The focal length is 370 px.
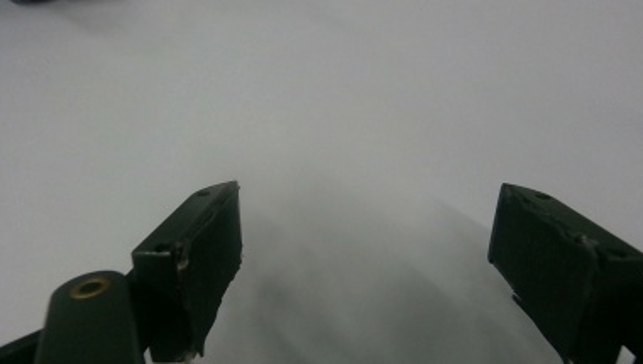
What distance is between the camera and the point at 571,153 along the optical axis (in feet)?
0.56

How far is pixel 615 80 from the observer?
202mm

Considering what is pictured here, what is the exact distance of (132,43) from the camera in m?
0.20

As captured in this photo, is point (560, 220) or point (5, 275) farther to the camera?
point (5, 275)

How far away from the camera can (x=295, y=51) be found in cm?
20.1

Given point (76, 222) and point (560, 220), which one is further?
point (76, 222)

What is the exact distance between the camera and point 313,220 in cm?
14.2

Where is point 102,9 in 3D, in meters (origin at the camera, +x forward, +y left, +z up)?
(0.218, 0.128, 0.101)

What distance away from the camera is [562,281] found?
73mm

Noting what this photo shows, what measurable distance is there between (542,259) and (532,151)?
0.11 metres

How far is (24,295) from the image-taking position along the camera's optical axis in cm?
12.2

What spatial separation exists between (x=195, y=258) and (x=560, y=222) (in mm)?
75

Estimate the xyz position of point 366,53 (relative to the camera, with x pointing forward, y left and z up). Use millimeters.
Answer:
(204, -25, 71)

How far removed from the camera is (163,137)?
0.16 metres

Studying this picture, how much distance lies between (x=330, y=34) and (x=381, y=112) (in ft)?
0.21

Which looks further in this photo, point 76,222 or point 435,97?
point 435,97

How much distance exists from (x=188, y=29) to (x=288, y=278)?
15.7cm

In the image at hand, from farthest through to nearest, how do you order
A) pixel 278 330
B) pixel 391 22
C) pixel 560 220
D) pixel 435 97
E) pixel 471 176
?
pixel 391 22 → pixel 435 97 → pixel 471 176 → pixel 278 330 → pixel 560 220

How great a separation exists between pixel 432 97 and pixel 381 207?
7.3cm

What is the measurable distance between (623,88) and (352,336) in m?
0.20

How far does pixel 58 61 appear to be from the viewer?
0.19 metres

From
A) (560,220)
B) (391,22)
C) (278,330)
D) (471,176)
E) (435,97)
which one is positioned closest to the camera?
(560,220)

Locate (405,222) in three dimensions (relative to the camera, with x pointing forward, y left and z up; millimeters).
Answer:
(144, -33, -16)
